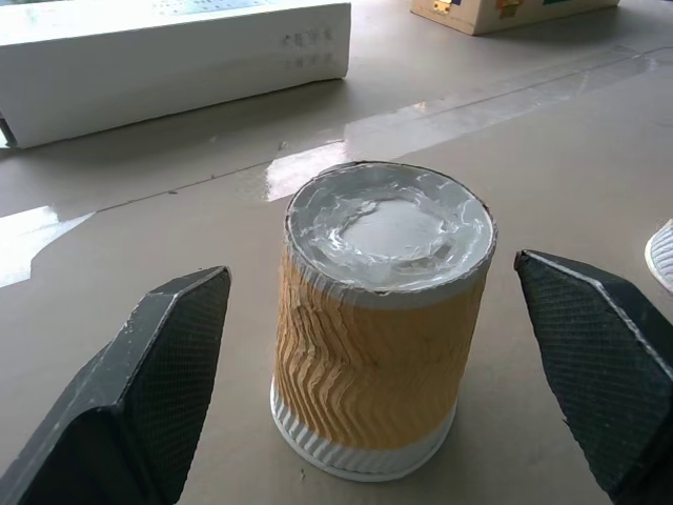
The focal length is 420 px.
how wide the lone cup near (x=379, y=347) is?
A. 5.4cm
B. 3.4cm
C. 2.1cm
A.
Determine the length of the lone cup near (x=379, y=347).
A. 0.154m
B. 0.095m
B.
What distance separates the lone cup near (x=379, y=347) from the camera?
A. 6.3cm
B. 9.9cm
B.
